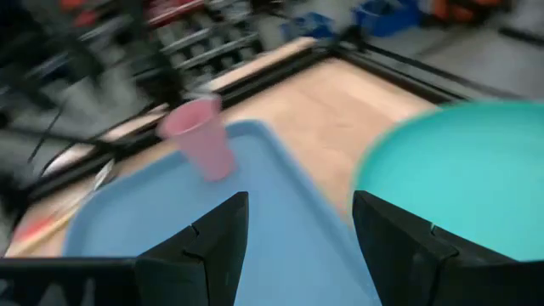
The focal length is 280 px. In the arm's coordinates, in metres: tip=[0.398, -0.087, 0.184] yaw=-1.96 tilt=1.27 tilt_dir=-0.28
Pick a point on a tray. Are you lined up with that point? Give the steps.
Tray: at (283, 225)
Going straight down, the gripper lands: below the image
Error right in the image: about -0.063 m
Error up in the image: about 0.128 m
Image right, in the arm's axes = (cos(yaw), sin(yaw)) = (cos(-1.96), sin(-1.96)) = (-0.379, -0.925)
Image up, in the arm's axes = (-sin(yaw), cos(yaw)) = (0.925, -0.379)
Move = error right * image right + error up * image up = -0.063 * (-0.379, -0.925) + 0.128 * (0.925, -0.379) = (0.142, 0.010) m
New position = tip + move = (0.398, -0.087) + (0.142, 0.010) = (0.540, -0.077) m
Distance to move = sqrt(0.142^2 + 0.010^2) = 0.142 m
Lined up (within 0.02 m)? 0.142 >= 0.02, so no
